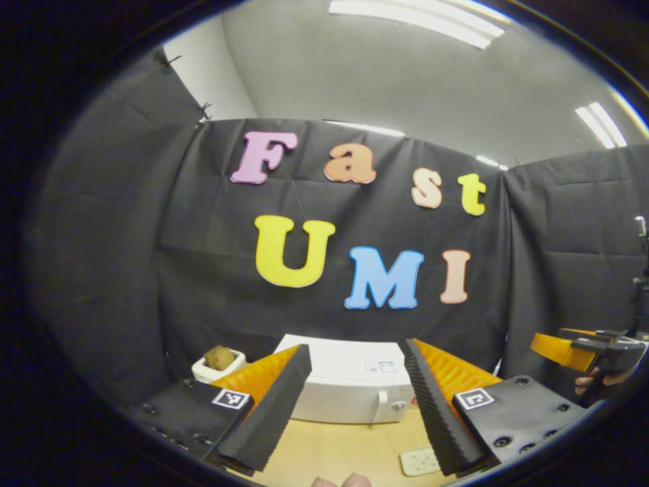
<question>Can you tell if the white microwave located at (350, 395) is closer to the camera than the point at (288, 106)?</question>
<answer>yes</answer>
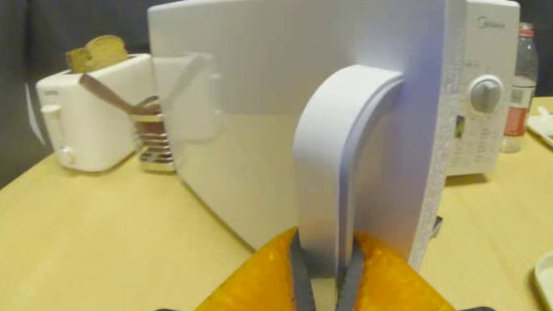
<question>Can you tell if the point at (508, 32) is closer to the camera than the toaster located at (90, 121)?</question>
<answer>yes</answer>
